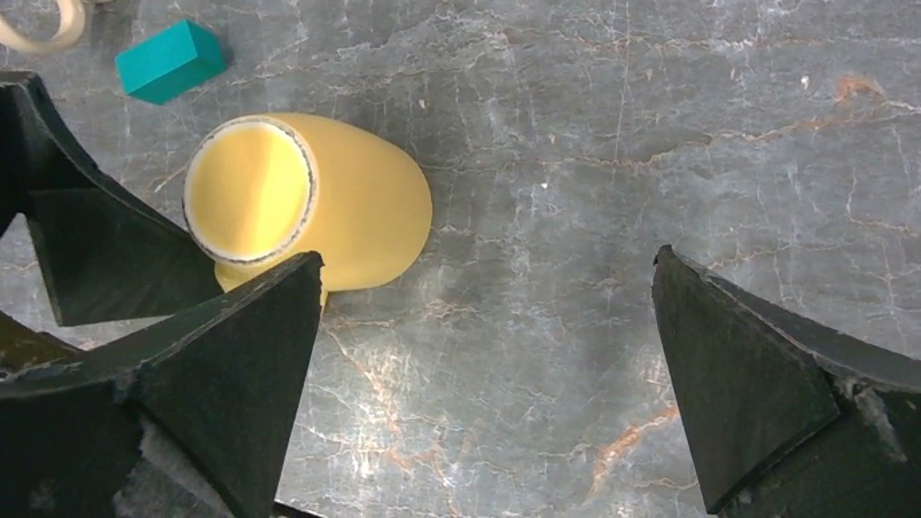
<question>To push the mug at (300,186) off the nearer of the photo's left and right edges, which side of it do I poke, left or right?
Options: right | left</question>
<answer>right</answer>
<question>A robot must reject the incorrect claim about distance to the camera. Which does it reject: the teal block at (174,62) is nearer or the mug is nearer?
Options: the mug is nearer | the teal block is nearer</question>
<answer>the teal block is nearer</answer>
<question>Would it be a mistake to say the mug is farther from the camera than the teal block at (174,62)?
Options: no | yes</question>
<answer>yes</answer>
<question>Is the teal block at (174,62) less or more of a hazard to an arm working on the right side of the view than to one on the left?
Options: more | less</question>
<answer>less</answer>
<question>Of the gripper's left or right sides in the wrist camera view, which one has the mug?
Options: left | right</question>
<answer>left</answer>
